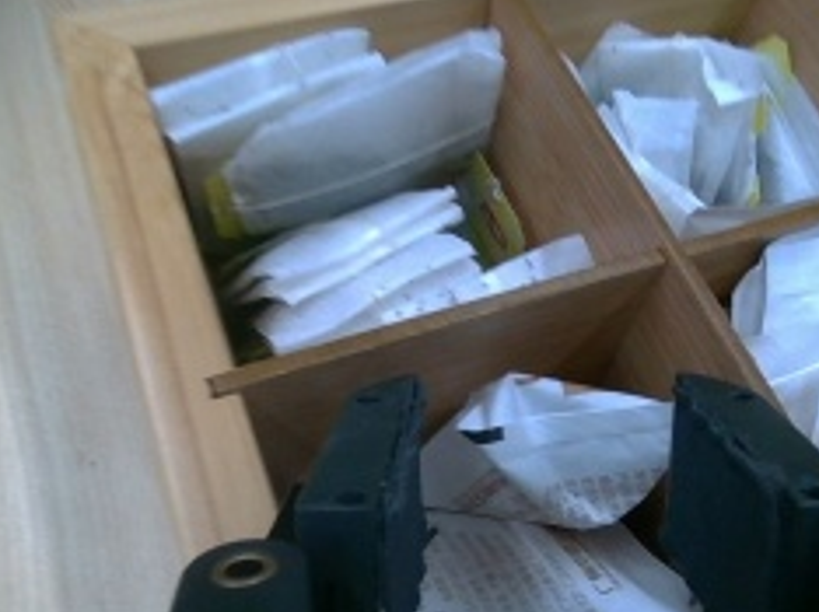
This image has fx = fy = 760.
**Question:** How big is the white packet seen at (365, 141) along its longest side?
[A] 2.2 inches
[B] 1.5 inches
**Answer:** A

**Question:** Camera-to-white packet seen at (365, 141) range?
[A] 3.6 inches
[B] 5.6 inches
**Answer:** B

